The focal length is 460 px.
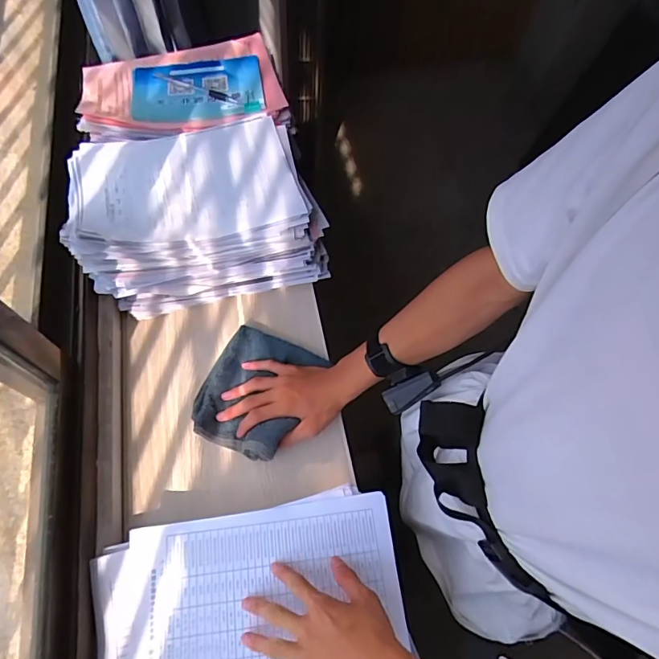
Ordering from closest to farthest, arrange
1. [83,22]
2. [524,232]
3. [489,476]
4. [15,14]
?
[524,232], [489,476], [83,22], [15,14]

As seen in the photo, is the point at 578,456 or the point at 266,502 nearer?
the point at 578,456

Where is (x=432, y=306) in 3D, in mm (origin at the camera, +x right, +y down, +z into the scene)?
(113, -25, 509)

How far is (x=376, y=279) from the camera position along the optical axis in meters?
2.082

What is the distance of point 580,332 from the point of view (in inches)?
12.30

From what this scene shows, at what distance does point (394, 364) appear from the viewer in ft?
1.852

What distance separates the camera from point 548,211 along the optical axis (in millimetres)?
372

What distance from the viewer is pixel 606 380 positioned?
294mm

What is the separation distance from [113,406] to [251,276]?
0.883 ft

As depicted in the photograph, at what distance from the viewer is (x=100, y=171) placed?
0.708 metres

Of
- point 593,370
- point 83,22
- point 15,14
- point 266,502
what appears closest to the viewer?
point 593,370

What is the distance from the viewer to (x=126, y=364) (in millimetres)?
687

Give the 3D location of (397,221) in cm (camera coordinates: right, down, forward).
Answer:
(31.1, -49.5, 212.4)

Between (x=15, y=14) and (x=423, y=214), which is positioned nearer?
(x=15, y=14)

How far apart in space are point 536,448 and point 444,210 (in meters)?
1.932

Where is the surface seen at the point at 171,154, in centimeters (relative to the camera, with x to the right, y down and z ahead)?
(-24.7, -27.3, 72.5)

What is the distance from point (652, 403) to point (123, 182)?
705 millimetres

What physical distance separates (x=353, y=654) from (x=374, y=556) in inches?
5.15

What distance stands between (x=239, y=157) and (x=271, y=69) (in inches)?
10.32

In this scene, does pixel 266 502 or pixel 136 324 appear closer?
pixel 266 502

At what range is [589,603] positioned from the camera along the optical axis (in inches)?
13.24

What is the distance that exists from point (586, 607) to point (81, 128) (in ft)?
2.834

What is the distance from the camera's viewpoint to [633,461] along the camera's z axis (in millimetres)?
274
